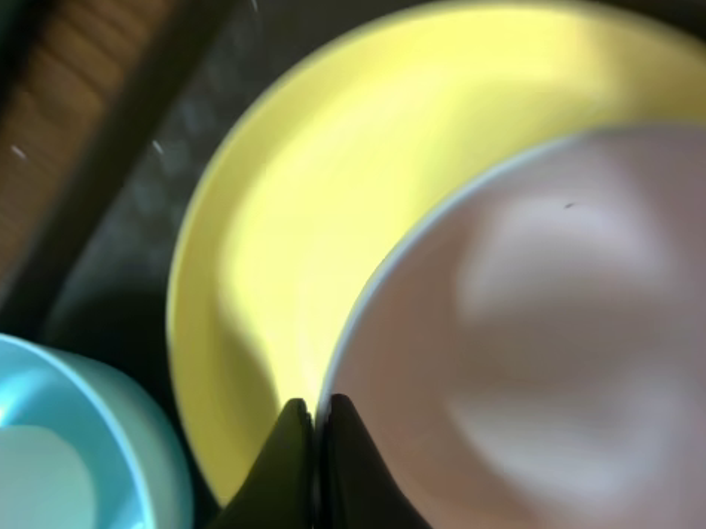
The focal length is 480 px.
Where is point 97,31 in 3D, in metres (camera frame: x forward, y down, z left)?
(0.191, -0.097, 0.107)

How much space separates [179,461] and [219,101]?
13.1cm

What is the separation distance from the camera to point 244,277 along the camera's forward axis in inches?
6.23

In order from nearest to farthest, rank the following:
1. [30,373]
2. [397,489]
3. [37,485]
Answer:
[397,489] < [37,485] < [30,373]

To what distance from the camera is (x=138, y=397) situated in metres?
0.162

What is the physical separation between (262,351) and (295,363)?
12 mm

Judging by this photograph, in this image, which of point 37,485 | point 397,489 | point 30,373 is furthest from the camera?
point 30,373

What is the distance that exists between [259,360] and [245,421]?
2.0cm

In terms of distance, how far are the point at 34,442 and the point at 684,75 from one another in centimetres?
22.8

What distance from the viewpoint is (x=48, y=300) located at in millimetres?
177

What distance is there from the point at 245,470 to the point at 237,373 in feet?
0.097

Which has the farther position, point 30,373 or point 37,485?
point 30,373

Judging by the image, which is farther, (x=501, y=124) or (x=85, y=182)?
(x=85, y=182)

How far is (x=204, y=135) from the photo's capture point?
178mm

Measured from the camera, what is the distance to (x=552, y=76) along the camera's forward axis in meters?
0.152

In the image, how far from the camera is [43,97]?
190mm

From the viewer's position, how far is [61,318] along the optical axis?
0.176m

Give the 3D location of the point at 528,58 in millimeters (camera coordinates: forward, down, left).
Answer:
(151, -63, -53)

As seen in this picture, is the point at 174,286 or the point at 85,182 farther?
the point at 85,182

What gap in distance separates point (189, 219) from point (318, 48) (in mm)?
80

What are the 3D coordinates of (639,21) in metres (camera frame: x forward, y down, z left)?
(0.163, -0.079, -0.092)

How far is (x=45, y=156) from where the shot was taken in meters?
0.186

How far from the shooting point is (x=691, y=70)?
0.463 ft
